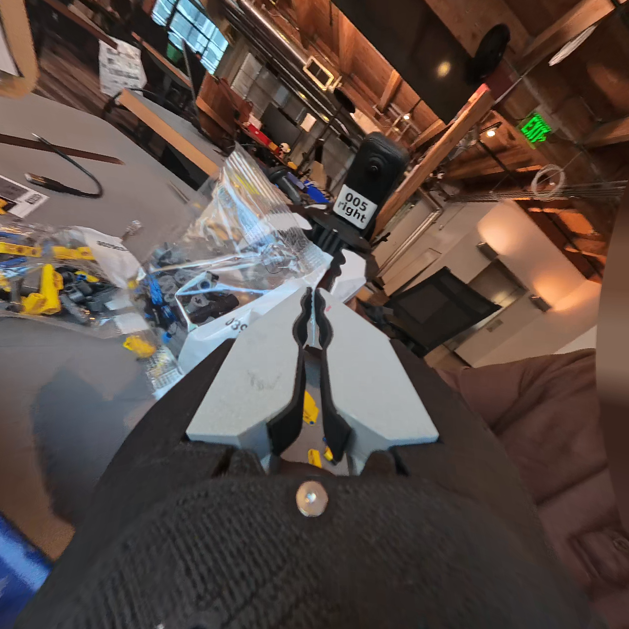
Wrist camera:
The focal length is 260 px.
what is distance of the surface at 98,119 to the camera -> 0.57 metres
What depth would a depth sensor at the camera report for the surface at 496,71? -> 3.00 metres
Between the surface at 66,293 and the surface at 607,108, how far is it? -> 4.94 metres
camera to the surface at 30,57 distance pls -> 0.30 metres
